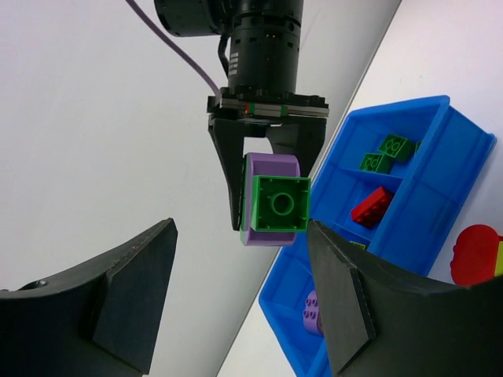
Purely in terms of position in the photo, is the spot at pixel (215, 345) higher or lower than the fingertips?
The spot at pixel (215, 345) is lower in the photo.
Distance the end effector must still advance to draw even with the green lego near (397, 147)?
255 mm in the pointing direction.
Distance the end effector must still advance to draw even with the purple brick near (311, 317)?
49 mm in the pointing direction.
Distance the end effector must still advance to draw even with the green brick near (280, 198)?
30 mm in the pointing direction.
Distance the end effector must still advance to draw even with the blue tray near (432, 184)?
130 mm in the pointing direction.
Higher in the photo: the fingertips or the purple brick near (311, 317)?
The fingertips are higher in the photo.
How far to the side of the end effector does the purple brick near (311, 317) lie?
I'd say 83 mm right.
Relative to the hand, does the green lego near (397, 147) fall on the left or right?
I'd say right.
